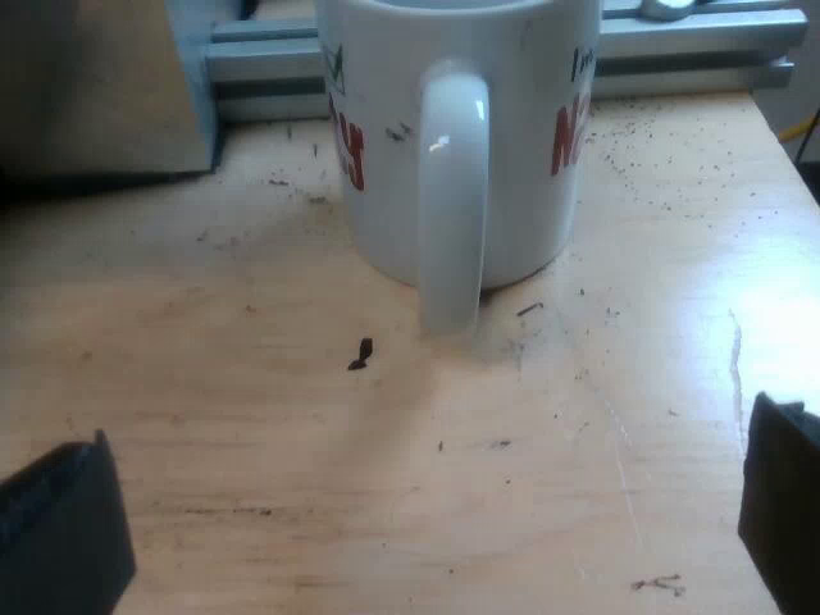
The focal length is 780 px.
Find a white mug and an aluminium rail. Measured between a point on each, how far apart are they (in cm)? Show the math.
White mug: pixel (461, 141), depth ≈ 18.8 cm
Aluminium rail: pixel (692, 58), depth ≈ 32.7 cm
Gap in the image plane ≈ 12.2 cm
Depth gap = 32.7 - 18.8 = 13.9 cm
Total distance = √(gap in the image plane² + depth gap²) = √(12.2² + 13.9²) = 18.5 cm
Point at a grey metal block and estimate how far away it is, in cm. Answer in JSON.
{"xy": [101, 90], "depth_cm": 28.1}
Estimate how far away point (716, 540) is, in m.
0.197
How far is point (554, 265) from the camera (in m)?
0.270
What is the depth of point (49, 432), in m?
0.229
